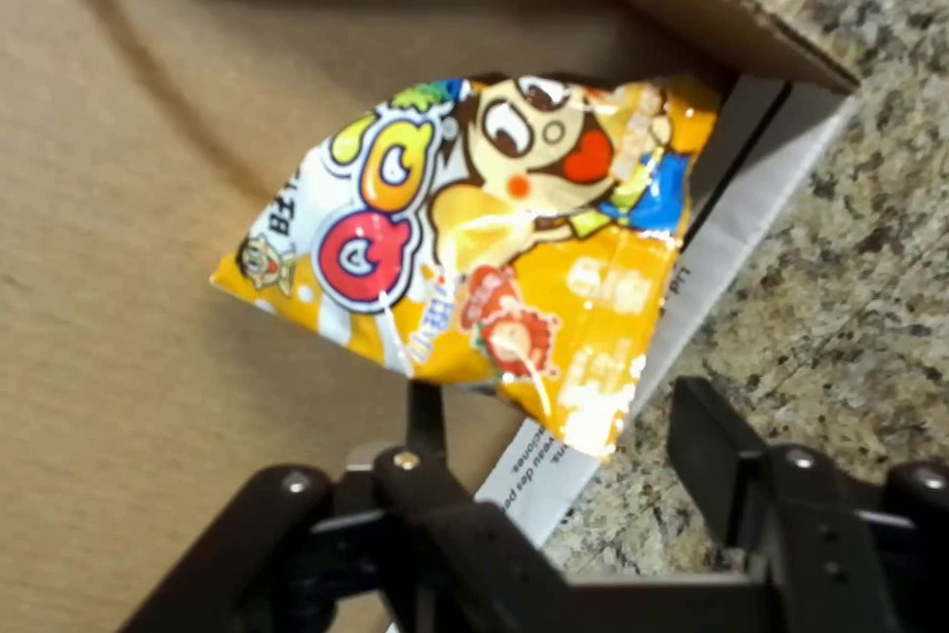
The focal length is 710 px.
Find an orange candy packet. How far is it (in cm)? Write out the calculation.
Position in the image: (488, 233)
Endpoints: (407, 376), (535, 77)
Size in pixels = √((535 − 407)² + (376 − 77)²) = 325 px
Actual size ≈ 6.5 cm
Distance from the camera = focal length × actual size ÷ size in pixels = 710 × 6.5 ÷ 325 = 14.2 cm
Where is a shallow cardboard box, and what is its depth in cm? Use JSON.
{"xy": [2, 408], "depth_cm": 18.8}
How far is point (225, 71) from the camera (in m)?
0.161
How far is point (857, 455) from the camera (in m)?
0.207
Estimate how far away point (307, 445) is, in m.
0.213
